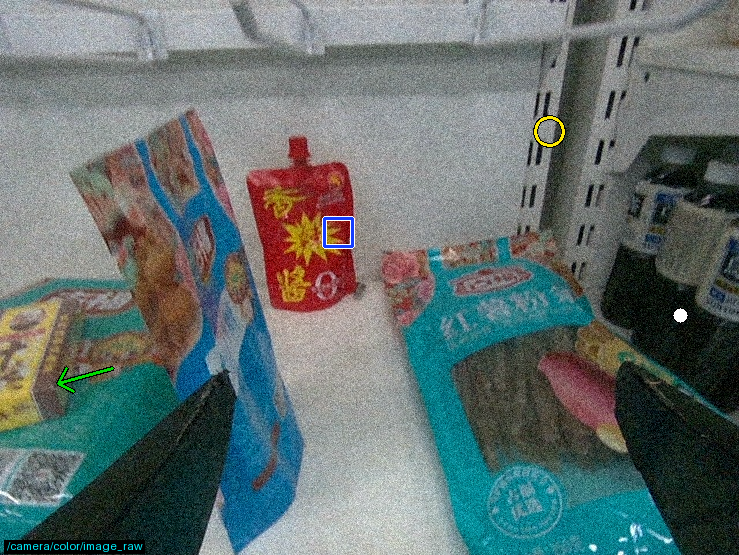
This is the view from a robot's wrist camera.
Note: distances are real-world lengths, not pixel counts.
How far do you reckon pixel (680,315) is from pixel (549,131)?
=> 23.0 centimeters.
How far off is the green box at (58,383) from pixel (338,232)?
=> 27.1 centimeters.
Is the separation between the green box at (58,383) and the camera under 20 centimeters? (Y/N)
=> N.
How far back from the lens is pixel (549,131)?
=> 49.8 centimeters.
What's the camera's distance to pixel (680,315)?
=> 44.6 centimeters.
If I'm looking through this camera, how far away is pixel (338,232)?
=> 47.7 centimeters.
